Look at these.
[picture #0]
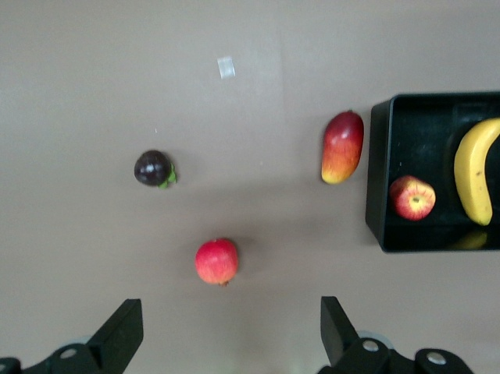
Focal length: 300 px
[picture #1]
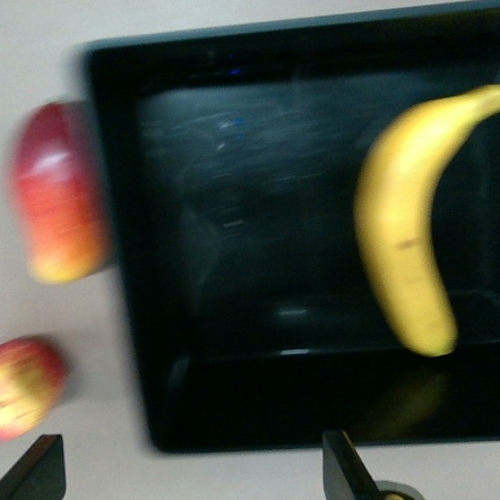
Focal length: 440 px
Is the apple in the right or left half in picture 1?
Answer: Left
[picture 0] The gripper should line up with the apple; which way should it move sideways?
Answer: Right
